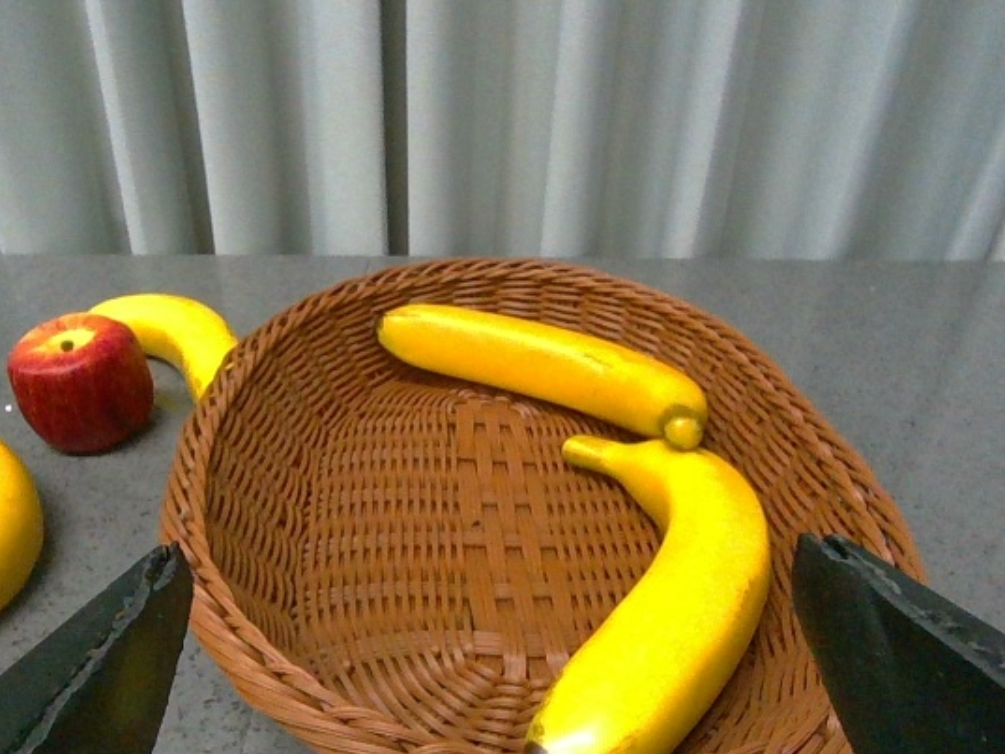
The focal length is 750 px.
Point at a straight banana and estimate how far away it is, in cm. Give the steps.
Location: (539, 369)
Edges: (386, 314), (706, 414)
Size in pixels = sqrt((706 - 386)^2 + (414 - 314)^2) = 335 px
True size: about 17.5 cm
Depth = focal length * true size / size in pixels = 750 * 17.5 / 335 = 39.2 cm
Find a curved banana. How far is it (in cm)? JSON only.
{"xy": [670, 609], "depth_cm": 23.5}
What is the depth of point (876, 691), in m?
0.085
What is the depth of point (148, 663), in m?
0.085
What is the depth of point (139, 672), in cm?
8.3
